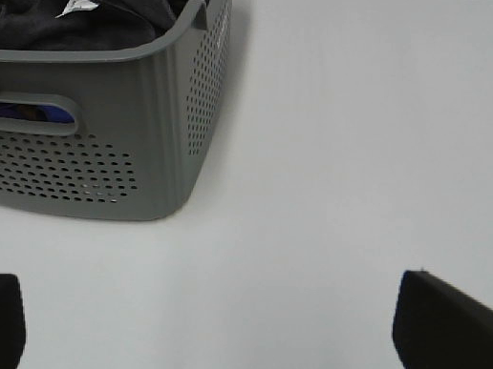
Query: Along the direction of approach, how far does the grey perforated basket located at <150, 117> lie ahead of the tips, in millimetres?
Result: 218 mm.
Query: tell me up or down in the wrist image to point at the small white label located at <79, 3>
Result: Up.
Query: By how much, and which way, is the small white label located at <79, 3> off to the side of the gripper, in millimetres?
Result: 119 mm left.
